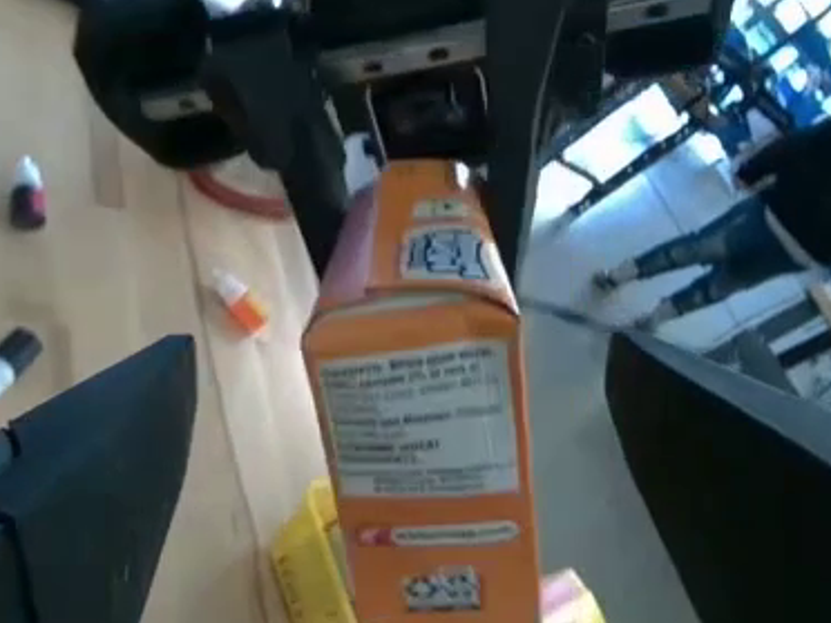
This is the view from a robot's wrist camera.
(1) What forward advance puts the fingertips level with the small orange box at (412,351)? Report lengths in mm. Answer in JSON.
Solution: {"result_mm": 27}
